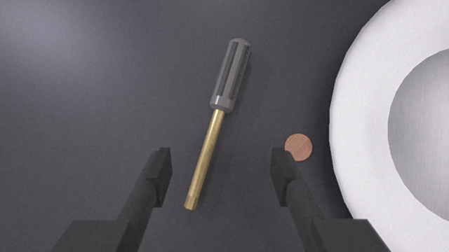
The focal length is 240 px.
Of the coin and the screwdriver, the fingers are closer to the screwdriver.
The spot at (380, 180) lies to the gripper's right.
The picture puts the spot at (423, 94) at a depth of 19.6 centimetres.
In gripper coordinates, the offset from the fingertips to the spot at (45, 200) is 14.3 centimetres to the left, 5.6 centimetres down and 3.1 centimetres forward.
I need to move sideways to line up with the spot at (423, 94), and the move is 16.5 centimetres to the right.
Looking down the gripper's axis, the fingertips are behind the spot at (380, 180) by 2.6 centimetres.
